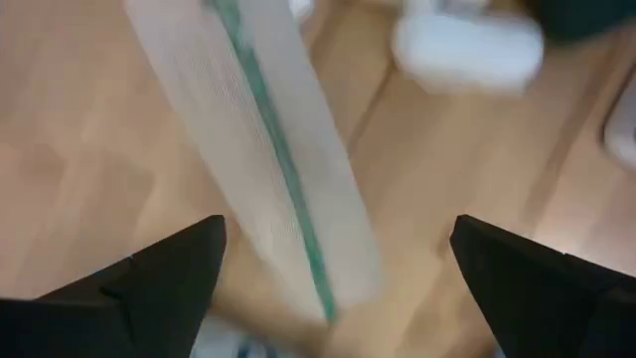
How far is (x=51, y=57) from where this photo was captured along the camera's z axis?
16.1 centimetres

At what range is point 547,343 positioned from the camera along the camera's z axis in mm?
71

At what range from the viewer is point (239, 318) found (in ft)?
0.639

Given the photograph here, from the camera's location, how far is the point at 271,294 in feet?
0.640

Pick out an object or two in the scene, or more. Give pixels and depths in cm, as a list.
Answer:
- roll (268, 129): 17.8 cm

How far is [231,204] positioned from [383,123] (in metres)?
0.099

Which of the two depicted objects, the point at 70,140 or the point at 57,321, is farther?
the point at 70,140

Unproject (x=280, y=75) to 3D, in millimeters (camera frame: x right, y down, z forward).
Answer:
(-20, -56, 174)

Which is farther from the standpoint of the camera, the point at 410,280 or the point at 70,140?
the point at 410,280

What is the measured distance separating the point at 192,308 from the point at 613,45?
273mm

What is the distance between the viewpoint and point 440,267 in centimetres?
20.7

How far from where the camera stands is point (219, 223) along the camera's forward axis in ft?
0.330

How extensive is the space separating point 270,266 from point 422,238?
9.5cm

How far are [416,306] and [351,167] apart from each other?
102mm

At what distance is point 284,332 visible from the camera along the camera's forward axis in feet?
0.655

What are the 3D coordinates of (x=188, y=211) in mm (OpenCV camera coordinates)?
(-72, 18, 181)

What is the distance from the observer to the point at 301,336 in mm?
202

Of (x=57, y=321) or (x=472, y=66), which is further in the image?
(x=472, y=66)
